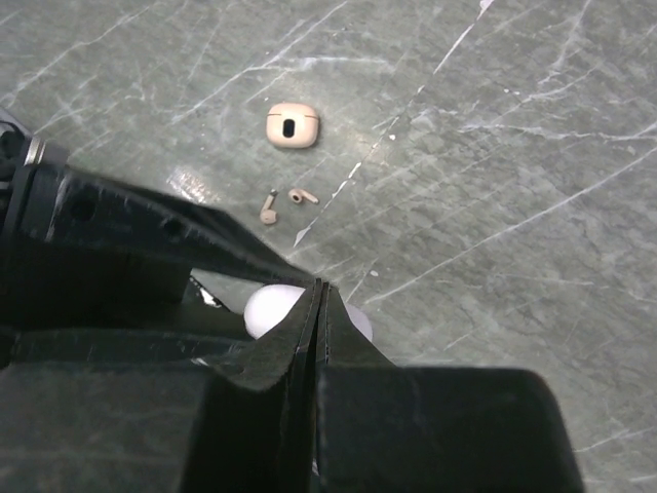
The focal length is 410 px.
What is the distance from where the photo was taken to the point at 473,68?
40.6 centimetres

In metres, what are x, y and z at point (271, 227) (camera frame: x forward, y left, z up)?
(0.439, 0.070, 0.018)

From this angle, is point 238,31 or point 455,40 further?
point 238,31

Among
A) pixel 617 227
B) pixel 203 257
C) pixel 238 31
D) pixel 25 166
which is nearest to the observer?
pixel 25 166

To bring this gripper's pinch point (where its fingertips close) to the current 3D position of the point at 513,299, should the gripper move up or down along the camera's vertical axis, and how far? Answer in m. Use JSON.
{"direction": "down", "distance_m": 0.037}

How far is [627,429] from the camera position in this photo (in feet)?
1.29

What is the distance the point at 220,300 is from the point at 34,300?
1.046ft

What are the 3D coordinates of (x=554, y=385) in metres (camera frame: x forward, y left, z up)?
(0.401, -0.219, -0.142)

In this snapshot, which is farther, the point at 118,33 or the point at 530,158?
the point at 118,33

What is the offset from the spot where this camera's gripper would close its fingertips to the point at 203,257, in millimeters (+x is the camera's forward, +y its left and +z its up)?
(9, 47, 13)

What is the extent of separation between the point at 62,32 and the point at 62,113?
0.10 m

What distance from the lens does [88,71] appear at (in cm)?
46.6

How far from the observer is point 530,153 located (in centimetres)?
40.1

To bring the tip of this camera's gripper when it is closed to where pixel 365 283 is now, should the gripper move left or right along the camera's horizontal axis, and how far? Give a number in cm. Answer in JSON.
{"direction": "right", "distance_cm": 3.7}

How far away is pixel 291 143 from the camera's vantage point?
41.5cm

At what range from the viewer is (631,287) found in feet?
1.28

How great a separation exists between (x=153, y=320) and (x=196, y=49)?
15.18 inches

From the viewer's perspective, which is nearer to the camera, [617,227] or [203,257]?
[203,257]

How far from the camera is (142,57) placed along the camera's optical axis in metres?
0.46

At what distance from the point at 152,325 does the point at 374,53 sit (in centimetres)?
36.6

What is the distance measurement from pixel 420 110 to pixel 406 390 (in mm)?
418

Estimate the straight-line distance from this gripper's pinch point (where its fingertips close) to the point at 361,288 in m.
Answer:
0.28

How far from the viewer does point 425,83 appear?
413 millimetres

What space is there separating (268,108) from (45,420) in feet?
1.44

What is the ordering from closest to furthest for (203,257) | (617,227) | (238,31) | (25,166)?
(25,166)
(203,257)
(617,227)
(238,31)

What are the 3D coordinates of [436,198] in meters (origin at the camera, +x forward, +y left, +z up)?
(0.414, -0.103, 0.046)

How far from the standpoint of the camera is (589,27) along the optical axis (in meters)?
0.39
